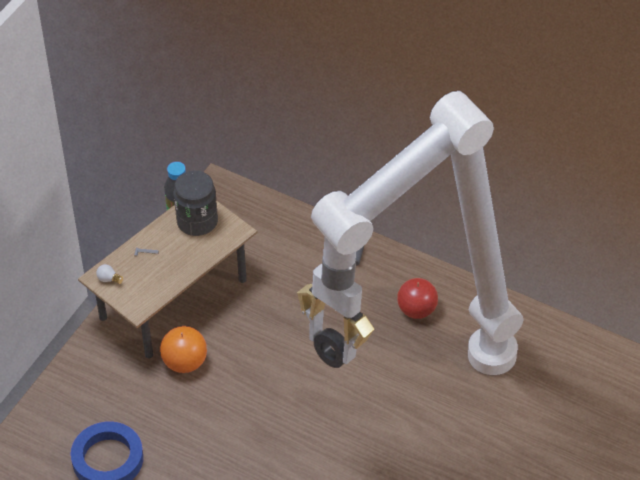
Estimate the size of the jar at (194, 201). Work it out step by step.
Physical size ≈ 11.1 cm
Edge pixels: (192, 171), (198, 235)
Size in pixels = √((198 − 192)² + (235 − 171)²) = 64 px
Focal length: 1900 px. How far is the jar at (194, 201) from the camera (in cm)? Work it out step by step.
Distance from the camera = focal length × physical size ÷ size in pixels = 1900 × 11.1 ÷ 64 = 329.5 cm
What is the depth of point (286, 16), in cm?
460.8
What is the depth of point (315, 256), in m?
3.319
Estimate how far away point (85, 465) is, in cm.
302.0
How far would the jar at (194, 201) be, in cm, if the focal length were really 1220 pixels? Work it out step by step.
Distance from the camera = focal length × physical size ÷ size in pixels = 1220 × 11.1 ÷ 64 = 211.6 cm
